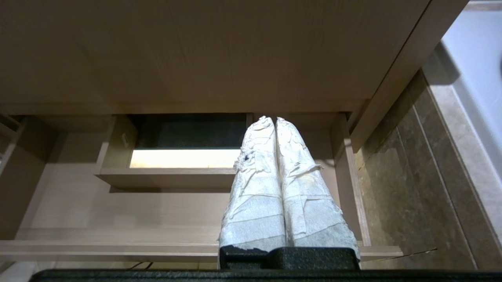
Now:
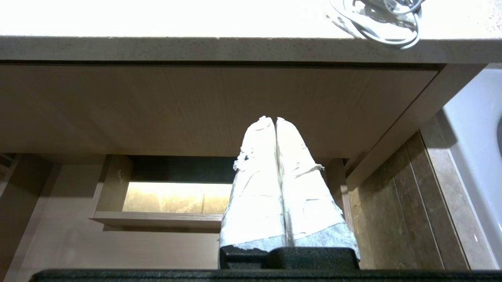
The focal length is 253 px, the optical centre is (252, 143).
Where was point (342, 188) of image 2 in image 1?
[346, 141]
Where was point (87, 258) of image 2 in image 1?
[94, 219]
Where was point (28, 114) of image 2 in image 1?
[33, 58]
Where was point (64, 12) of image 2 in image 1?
out of view
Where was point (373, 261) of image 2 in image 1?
[379, 217]
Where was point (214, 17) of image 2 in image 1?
out of view
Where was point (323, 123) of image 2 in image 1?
[324, 59]
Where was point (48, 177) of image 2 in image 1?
[54, 145]
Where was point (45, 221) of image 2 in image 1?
[52, 185]
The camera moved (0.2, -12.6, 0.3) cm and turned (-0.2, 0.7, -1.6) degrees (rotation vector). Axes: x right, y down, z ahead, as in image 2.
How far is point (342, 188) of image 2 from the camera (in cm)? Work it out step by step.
Same point in image 1: (346, 141)
Lens distortion: small
Corrected for the turn = (346, 141) rotated by (0.2, -0.7, 1.6) degrees = (343, 143)
Shift in y = 143 - 188 = -45 px
Pixels from centre = 143 - 143 = 0 px
Depth = (focal length * move down - pixels from centre * move ahead) / shift = (253 * (-12.6) - 0 * 0.3) / (-45) = (-3187.8 - 0) / (-45) = -3187.8 / (-45) = 70.8 cm
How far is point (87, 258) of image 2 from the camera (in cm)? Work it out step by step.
Same point in image 1: (94, 219)
Lens distortion: small
Corrected for the turn = (94, 219) rotated by (0.2, -0.7, 1.6) degrees = (88, 214)
Shift in y = 214 - 258 = -44 px
Pixels from centre = 214 - 143 = 71 px
Depth = (focal length * move down - pixels from centre * move ahead) / shift = (253 * (-12.6) - 71 * 0.3) / (-44) = (-3187.8 - 21.3) / (-44) = -3209.1 / (-44) = 72.9 cm
